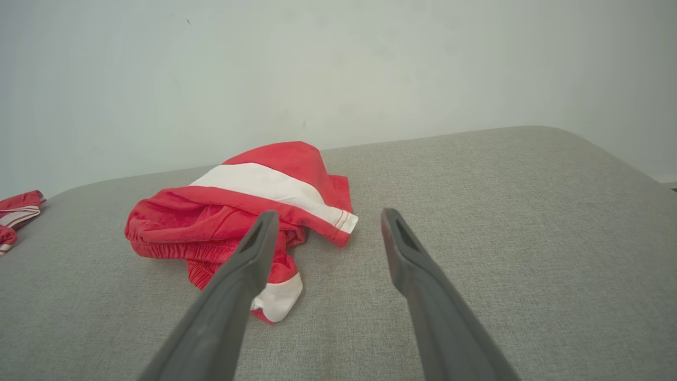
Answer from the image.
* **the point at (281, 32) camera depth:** 51.8 cm.
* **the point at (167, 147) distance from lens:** 68.0 cm.
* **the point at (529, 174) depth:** 31.1 cm.
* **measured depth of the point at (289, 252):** 26.2 cm.
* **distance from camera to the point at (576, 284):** 19.3 cm.
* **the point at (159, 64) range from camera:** 56.7 cm.
